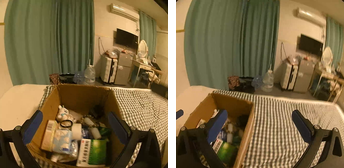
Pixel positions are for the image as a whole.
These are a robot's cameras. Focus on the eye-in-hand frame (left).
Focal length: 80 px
What distance is the tissue pack at (x=62, y=141) from the camera at, in meters? A rough figure will do. Leave out the unit.

0.16

So how far away from us is the white suitcase at (x=108, y=70) in this picture, in meters? A rough figure will do. Leave out the unit.

1.67

Estimate how far from the lens the white plush toy at (x=62, y=113) is. Give it in meters. A rough figure will do. Leave out the unit.

0.28

Work out how far the tissue pack at (x=62, y=141) is from the small fridge at (x=123, y=68). Give it in meters. A rough figure will do. Leave out the unit.

1.86

